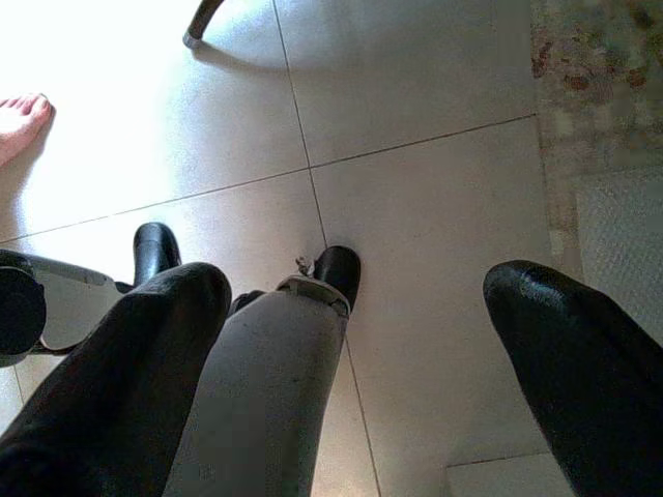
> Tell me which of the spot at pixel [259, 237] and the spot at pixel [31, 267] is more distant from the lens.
the spot at pixel [259, 237]
